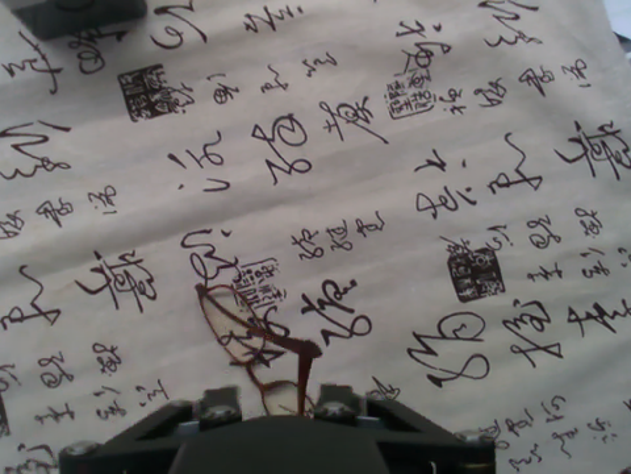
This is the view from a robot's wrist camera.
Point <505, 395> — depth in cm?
36.7 cm.
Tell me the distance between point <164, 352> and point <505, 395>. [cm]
20.6 cm.
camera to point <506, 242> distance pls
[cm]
37.4 cm.
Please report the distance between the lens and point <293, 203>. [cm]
36.3 cm.
